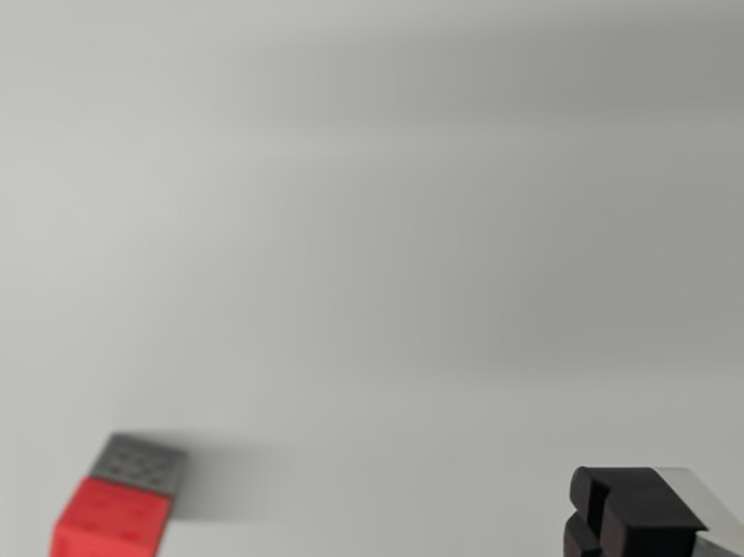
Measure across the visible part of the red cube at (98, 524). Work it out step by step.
Real span ≈ 5.7 cm
Edges: (62, 512), (160, 546)
Apparent span = √((160 − 62)² + (546 − 512)²) = 104 px
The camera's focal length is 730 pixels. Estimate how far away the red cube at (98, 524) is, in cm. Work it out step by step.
Depth = focal length × real span / apparent span = 730 × 5.7 / 104 = 40.0 cm
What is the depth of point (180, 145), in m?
0.445
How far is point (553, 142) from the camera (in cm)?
44.0
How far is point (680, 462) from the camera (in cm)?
49.0
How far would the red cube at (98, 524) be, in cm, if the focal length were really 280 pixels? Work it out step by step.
Depth = focal length × real span / apparent span = 280 × 5.7 / 104 = 15.3 cm
